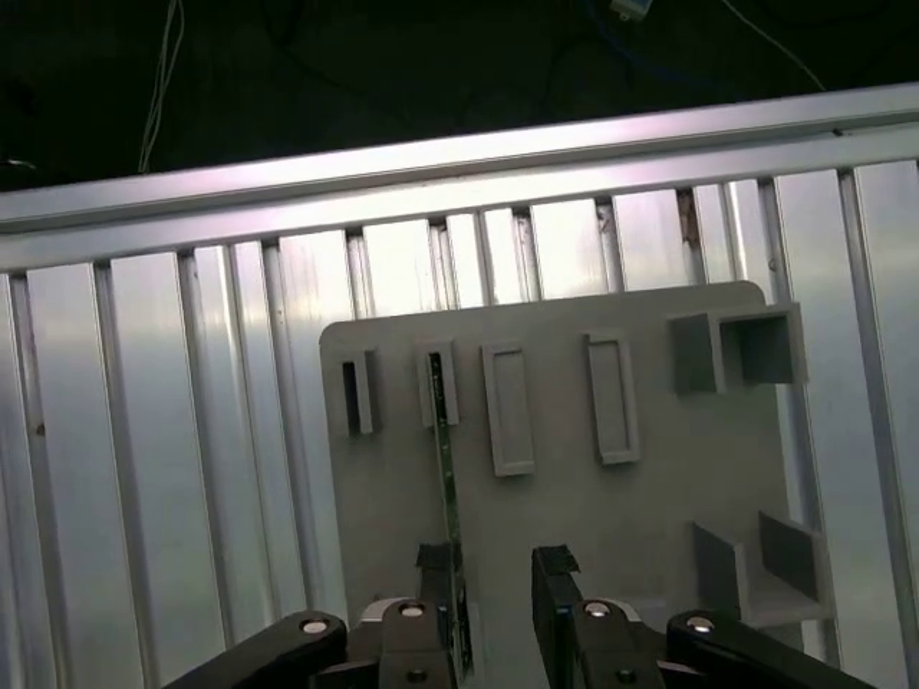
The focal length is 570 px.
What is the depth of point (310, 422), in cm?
26.6
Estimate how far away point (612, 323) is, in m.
0.26
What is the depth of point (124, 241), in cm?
26.6
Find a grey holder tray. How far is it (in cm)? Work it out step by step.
Pixel: (592, 445)
Edges: (339, 515), (782, 467)
Apparent size = sqrt((782 - 339)^2 + (515 - 467)^2) = 446 px
True size: about 20.5 cm
Depth = focal length * true size / apparent size = 570 * 20.5 / 446 = 26.2 cm
